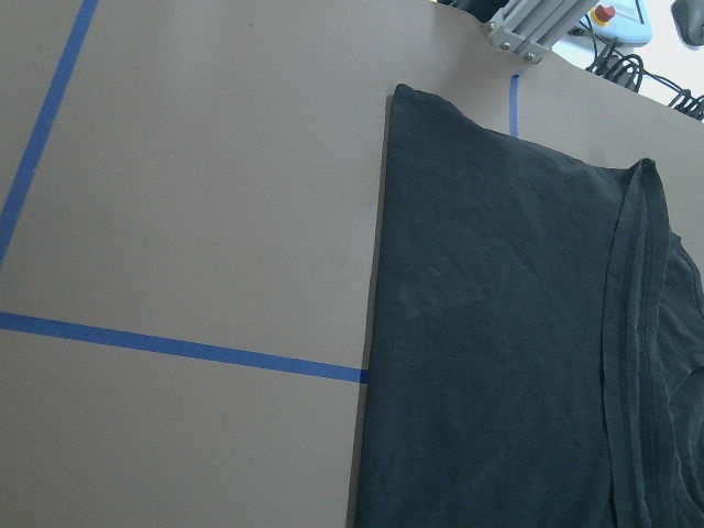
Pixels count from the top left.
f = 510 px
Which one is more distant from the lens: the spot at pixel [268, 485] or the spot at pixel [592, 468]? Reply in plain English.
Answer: The spot at pixel [592, 468], by depth.
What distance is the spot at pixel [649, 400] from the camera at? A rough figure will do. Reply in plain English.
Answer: About 19 inches.
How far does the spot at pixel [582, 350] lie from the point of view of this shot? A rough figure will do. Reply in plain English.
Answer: About 18 inches.
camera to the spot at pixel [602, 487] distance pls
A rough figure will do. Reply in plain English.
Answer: Roughly 17 inches.
